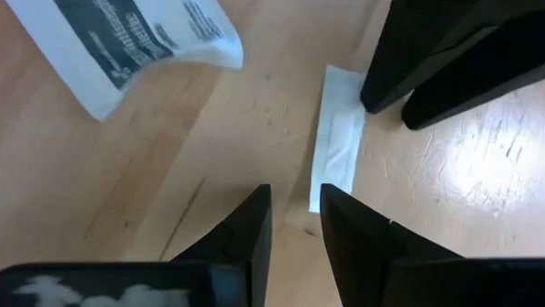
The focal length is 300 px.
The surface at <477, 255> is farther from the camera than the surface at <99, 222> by 64 millimeters.
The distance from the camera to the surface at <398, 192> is 136 millimeters.
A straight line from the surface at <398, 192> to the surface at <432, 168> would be 25 millimeters long.
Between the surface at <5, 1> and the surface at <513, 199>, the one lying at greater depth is the surface at <513, 199>.
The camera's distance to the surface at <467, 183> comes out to 154 millimeters.
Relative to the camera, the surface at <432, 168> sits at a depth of 145 millimeters.
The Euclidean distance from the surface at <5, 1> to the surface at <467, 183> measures 200 millimeters.
